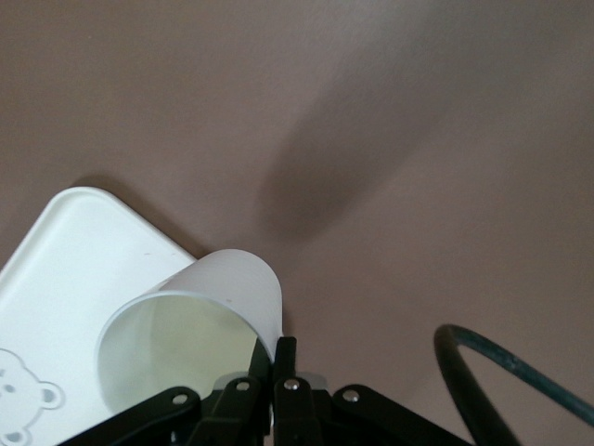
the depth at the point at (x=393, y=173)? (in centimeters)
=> Looks like 27.2 centimetres.
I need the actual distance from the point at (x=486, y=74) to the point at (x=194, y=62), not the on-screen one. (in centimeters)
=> It's about 20.7 centimetres.
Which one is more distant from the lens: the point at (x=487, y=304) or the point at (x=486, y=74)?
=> The point at (x=487, y=304) is the farther one.
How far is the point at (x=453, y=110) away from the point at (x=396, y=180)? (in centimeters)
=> Close to 6.4 centimetres.
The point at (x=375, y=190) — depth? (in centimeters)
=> 27.6 centimetres, roughly.
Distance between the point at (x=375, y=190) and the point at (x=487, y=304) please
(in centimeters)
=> That's roughly 14.1 centimetres.
